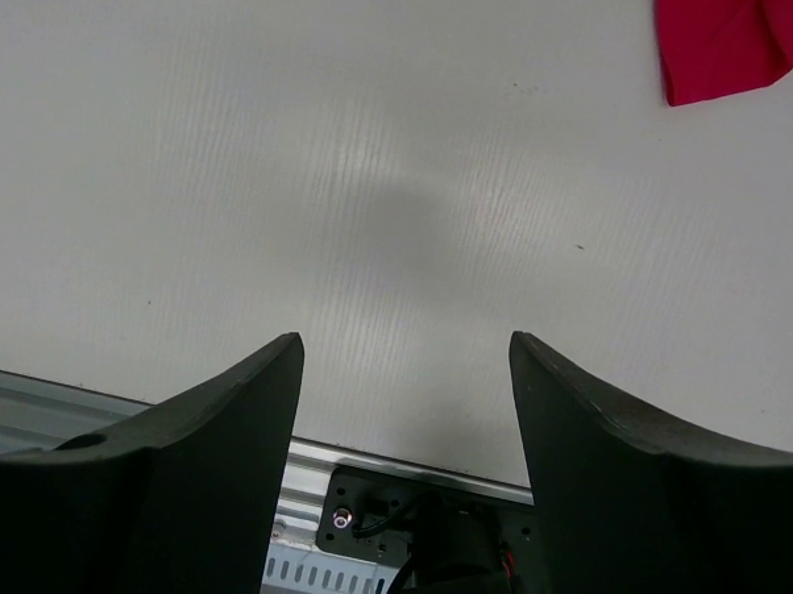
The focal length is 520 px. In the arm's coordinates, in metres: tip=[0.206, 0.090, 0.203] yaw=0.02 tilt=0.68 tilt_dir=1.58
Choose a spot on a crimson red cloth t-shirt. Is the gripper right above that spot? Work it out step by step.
Crimson red cloth t-shirt: at (737, 21)
Going straight down, the gripper lands at: (406, 252)
Offset right in the picture ≈ 0.195 m
Offset up in the picture ≈ 0.137 m
Picture right, in the arm's axes = (cos(yaw), sin(yaw)) = (cos(0.02), sin(0.02)) = (1.000, 0.020)
Picture up, in the arm's axes = (-sin(yaw), cos(yaw)) = (-0.020, 1.000)
Move = offset right × picture right + offset up × picture up = 0.195 × (1.000, 0.020) + 0.137 × (-0.020, 1.000) = (0.192, 0.141) m
Target = tip + move = (0.206, 0.090) + (0.192, 0.141) = (0.398, 0.231) m
Length of the move = √(0.192² + 0.141²) = 0.238 m
Lined up (within 0.02 m)? 0.238 ≥ 0.02, so no
